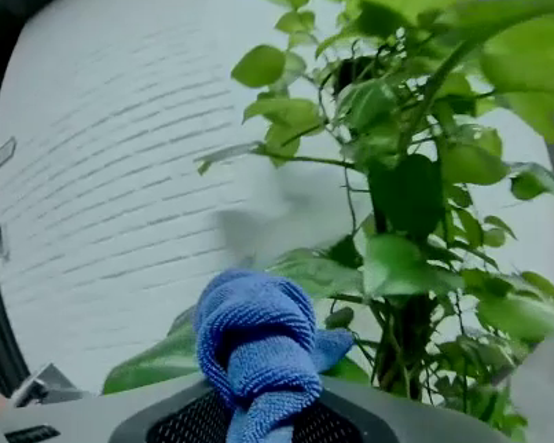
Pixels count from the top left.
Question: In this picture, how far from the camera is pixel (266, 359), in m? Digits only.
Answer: 0.065

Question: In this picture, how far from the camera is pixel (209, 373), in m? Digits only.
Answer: 0.066

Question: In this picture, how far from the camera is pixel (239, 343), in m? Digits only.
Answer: 0.073

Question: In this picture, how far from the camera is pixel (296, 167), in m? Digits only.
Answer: 0.710

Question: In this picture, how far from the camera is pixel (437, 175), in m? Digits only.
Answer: 0.197

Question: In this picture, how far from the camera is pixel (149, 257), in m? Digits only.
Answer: 0.636

